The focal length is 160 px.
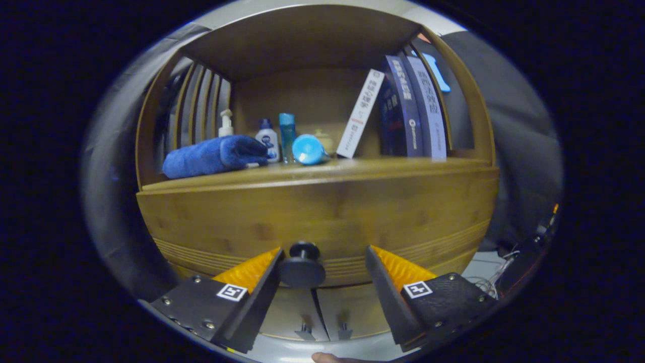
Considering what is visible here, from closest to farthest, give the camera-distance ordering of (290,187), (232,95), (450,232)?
(290,187) → (450,232) → (232,95)

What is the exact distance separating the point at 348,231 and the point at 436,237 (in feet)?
0.352

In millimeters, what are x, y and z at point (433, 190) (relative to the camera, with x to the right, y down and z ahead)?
(105, 3, 138)

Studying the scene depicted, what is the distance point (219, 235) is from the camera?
13.9 cm

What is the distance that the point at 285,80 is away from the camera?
412 millimetres

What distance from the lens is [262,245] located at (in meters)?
0.142

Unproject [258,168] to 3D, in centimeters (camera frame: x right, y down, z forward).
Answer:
(-9.3, -3.0, 21.1)

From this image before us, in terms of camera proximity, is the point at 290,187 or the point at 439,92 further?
the point at 439,92

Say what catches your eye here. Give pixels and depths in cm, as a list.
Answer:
- pump bottle (226,123): 34.7 cm
- blue round lid (308,149): 16.9 cm
- blue bottle (287,133): 37.9 cm
- rolled blue towel (214,155): 18.5 cm
- countertop shelf (352,169): 13.5 cm
- white bottle (267,138): 38.9 cm

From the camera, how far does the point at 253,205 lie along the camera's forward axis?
0.438 feet

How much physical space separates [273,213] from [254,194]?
0.94 inches

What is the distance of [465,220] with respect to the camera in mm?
151

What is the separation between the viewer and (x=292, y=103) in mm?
430

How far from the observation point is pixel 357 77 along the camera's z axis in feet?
1.374

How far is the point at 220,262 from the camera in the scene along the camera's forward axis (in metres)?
0.145

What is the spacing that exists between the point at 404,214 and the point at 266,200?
125mm

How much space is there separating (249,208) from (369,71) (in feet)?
1.949
